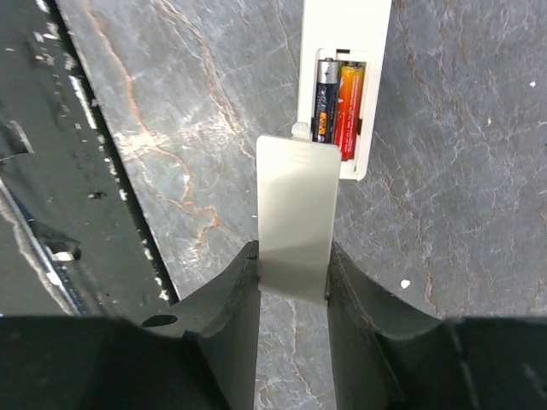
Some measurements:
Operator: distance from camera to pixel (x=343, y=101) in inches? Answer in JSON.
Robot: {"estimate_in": 6.6}
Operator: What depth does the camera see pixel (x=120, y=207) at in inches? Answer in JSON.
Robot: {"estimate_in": 8.6}
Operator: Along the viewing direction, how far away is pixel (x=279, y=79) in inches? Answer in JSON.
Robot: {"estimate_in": 7.2}
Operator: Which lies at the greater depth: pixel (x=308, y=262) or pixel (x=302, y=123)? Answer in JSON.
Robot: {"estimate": "pixel (x=302, y=123)"}
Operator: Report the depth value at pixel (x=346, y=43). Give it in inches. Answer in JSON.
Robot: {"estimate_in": 6.1}
